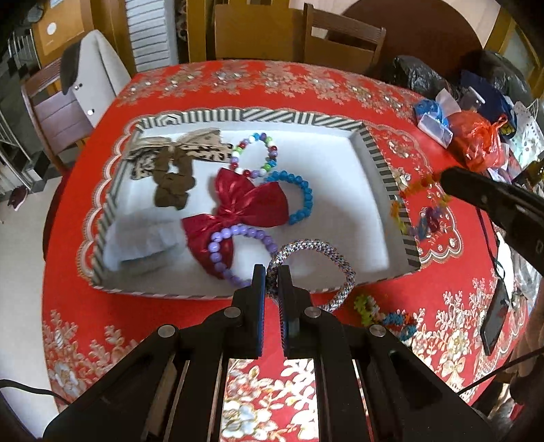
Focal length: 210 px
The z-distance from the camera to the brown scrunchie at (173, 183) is 202 mm.
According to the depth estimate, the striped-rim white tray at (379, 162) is 252 mm from the camera.
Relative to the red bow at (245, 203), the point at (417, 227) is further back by 49 mm.
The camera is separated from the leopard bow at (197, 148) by 225 mm.
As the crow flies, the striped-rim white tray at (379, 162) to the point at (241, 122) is 194 mm.
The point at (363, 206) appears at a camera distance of 247 mm.
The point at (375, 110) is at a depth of 378 mm.
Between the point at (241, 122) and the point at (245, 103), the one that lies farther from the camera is the point at (245, 103).
